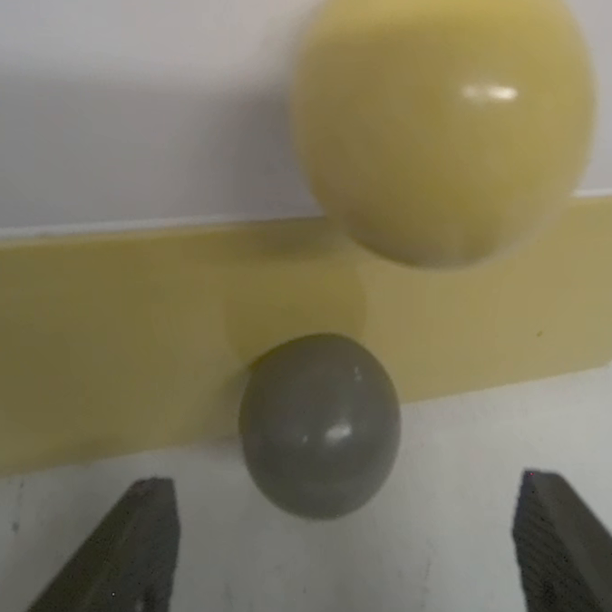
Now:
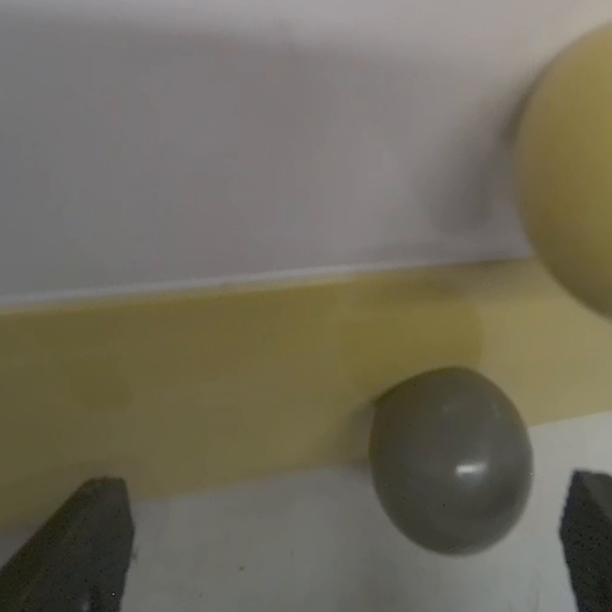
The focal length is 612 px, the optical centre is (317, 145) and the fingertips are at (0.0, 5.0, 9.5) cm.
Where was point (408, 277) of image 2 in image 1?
[235, 233]
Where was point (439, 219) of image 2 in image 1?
[246, 171]
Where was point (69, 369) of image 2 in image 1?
out of view
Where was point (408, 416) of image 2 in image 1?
[276, 380]
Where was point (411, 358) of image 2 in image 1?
[281, 322]
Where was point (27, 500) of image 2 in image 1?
out of view
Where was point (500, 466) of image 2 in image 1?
[362, 428]
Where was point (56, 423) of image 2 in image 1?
out of view
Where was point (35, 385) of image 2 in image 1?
out of view
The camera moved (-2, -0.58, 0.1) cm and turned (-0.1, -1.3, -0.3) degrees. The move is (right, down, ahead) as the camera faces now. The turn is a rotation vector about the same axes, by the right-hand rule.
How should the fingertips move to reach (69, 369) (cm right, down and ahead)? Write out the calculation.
Match in image 1: out of view, so can't triangulate
Depth by eye: about 8.3 cm
Right of the camera: about -3.4 cm
Down from the camera: about 2.9 cm
Offset = (right, down, depth) - fingertips = (-3.4, 2.9, 8.3) - (0.0, 5.0, 9.5) = (-3.4, -2.1, -1.2) cm
Between the fingers? no
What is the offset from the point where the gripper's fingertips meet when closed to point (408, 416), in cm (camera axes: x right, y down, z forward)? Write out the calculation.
Match in image 1: (276, 380)
Lens distortion: small
Corrected for the turn = (276, 380) rotated by (0.1, 1.3, 0.3) degrees = (289, 378)
Disparity in x = 289 - 408 = -119 px
Pixels from centre = 289 - 317 = -28 px
Depth = (focal length * move right - pixels from centre * move ahead) / disparity = (612 * (-2) - (-28) * 0.1) / (-119) = (-1224 - (-2.8)) / (-119) = -1221.2 / (-119) = 10.3 cm
Right of the camera: about 1.5 cm
Down from the camera: about 4.3 cm
Offset = (right, down, depth) - fingertips = (1.5, 4.3, 10.3) - (0.0, 5.0, 9.5) = (1.5, -0.7, 0.8) cm
Between the fingers? maybe
